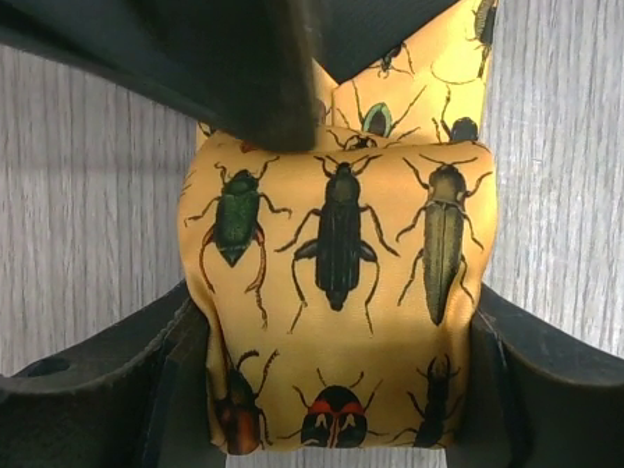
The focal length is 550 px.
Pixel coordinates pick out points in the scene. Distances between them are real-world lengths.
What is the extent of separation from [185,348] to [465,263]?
52 millimetres

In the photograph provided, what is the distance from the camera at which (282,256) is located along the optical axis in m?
0.11

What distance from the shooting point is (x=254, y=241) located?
10.7cm

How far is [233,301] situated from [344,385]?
2.6cm

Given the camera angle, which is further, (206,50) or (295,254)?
(295,254)

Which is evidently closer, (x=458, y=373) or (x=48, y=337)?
(x=458, y=373)

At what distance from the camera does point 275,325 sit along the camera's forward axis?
105mm

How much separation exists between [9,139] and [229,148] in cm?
8.2

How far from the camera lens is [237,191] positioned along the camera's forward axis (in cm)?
11.0

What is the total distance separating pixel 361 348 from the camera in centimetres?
10.2

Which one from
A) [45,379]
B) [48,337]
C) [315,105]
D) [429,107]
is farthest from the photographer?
[48,337]

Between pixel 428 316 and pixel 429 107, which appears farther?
pixel 429 107

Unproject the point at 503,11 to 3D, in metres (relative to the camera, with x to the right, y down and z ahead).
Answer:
(0.052, -0.060, 0.140)

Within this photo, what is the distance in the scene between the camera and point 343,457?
165 mm

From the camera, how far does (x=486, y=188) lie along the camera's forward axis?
0.10 meters

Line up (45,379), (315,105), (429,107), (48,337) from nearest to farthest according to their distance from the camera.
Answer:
1. (45,379)
2. (315,105)
3. (429,107)
4. (48,337)

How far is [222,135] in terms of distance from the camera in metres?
0.12

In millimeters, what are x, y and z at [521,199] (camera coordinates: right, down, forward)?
(58, -9, 148)

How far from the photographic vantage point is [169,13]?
0.07 m

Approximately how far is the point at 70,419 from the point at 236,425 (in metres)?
0.06

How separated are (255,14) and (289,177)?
39 millimetres

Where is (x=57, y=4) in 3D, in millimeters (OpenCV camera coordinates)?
(-35, -31, 74)

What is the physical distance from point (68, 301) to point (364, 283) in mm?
103
